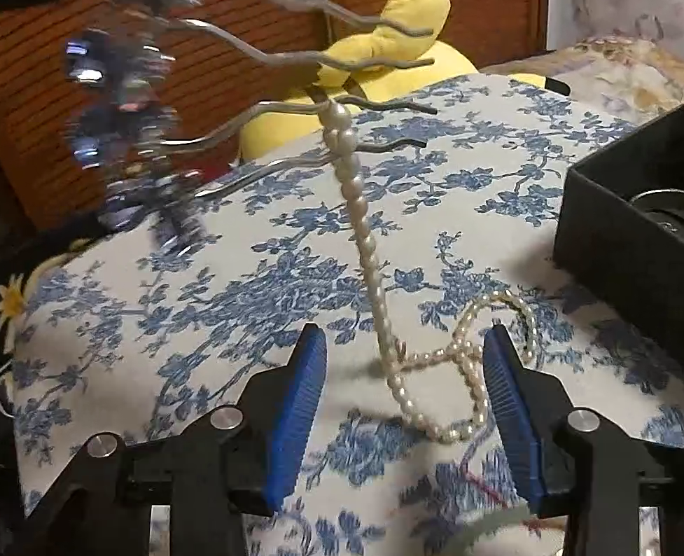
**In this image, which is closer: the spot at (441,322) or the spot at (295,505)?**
the spot at (295,505)

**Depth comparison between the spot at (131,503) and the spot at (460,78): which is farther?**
the spot at (460,78)

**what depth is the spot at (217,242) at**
about 26.3 cm

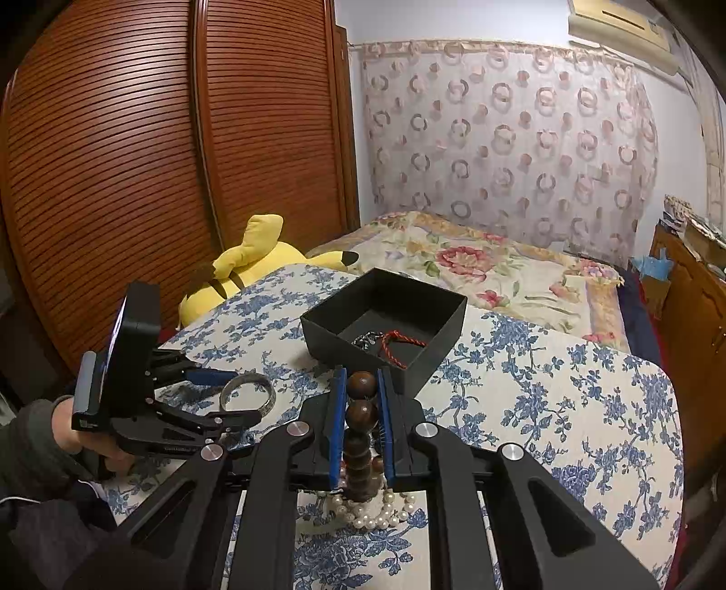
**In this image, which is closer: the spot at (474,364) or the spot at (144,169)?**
the spot at (474,364)

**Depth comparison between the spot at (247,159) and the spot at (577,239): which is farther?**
the spot at (577,239)

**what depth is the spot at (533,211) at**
about 165.5 cm

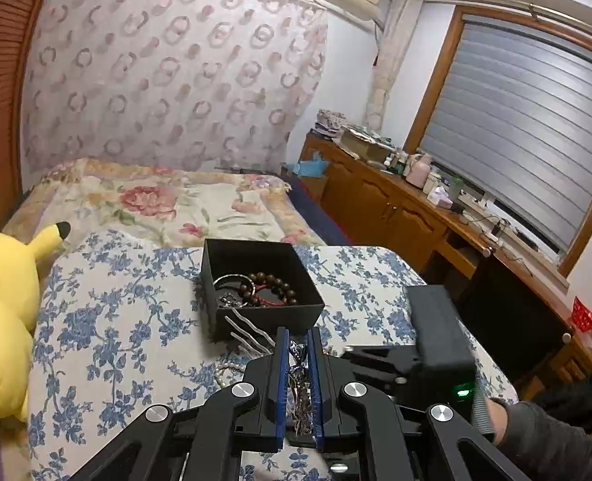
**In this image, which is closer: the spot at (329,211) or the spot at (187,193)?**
the spot at (187,193)

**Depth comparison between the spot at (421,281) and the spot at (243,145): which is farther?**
the spot at (243,145)

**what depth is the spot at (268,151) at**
about 229.2 cm

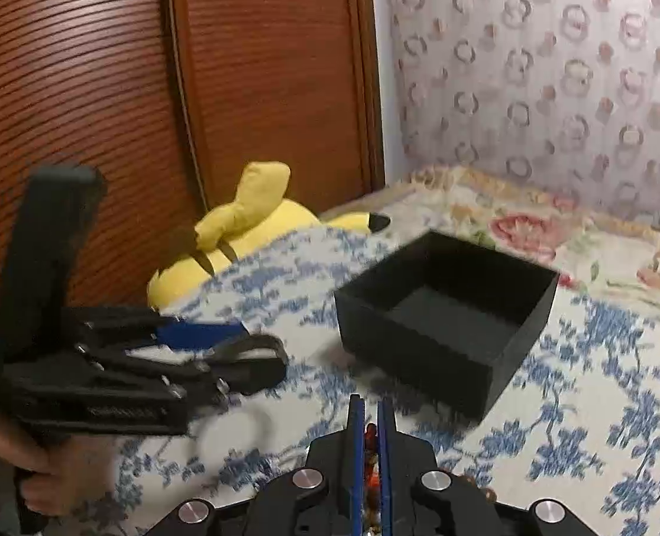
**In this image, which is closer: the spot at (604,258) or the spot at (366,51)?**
the spot at (604,258)

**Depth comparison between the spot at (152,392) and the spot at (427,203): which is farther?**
the spot at (427,203)

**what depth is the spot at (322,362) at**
about 28.4 cm

